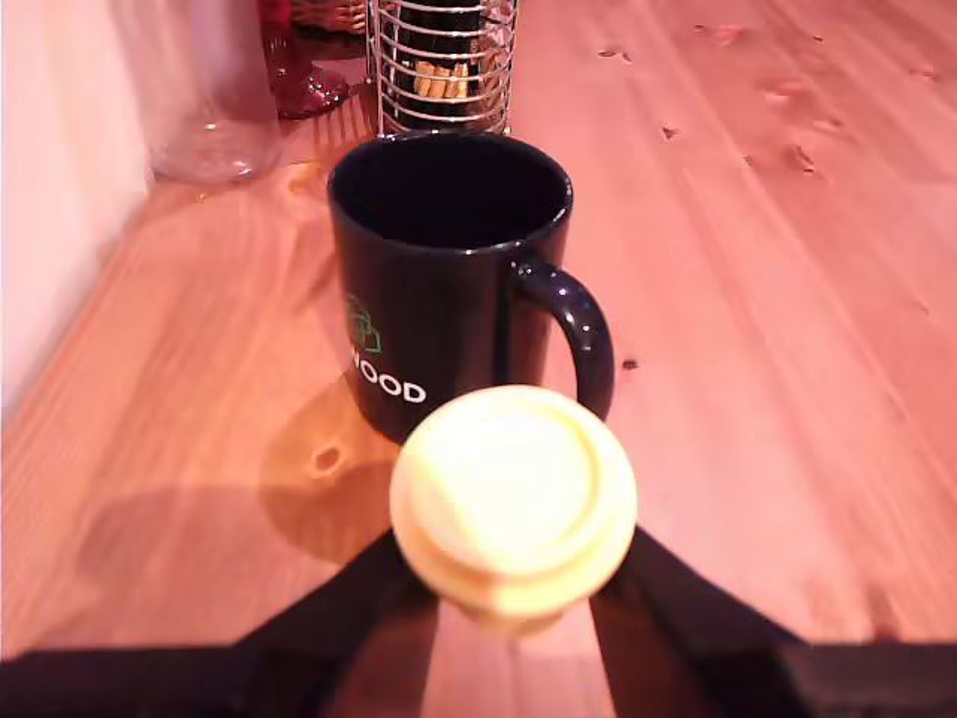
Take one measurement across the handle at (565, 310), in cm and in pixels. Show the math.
True span ≈ 5.0 cm
Edges: (539, 260), (610, 397)
Span in pixels = √((610 - 539)² + (397 - 260)²) = 154 px
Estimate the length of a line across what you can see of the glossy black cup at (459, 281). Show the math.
True span ≈ 7.4 cm
Edges: (345, 294), (559, 270)
Span in pixels = √((559 - 345)² + (294 - 270)²) = 215 px
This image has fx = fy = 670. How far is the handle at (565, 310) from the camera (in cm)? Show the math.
Distance from the camera = focal length · true span / span in pixels = 670 · 5.0 / 154 = 21.8 cm
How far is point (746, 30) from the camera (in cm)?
65.9
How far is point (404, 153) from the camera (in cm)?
25.5
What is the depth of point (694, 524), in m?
0.249
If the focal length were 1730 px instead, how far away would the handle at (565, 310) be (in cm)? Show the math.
Distance from the camera = focal length · true span / span in pixels = 1730 · 5.0 / 154 = 56.2 cm
